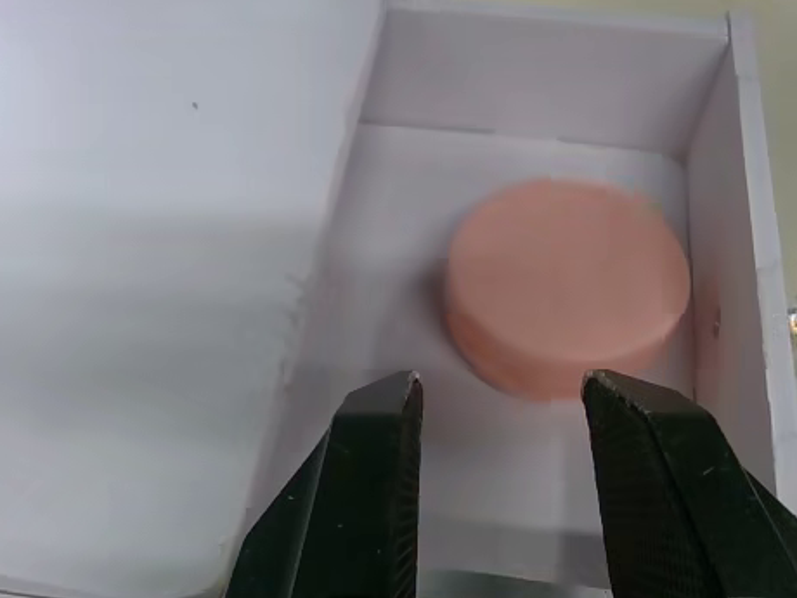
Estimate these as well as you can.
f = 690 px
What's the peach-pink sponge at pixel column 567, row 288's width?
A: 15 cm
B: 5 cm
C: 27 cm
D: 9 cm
B
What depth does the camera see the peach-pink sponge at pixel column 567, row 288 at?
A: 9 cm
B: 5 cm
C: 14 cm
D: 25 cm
C
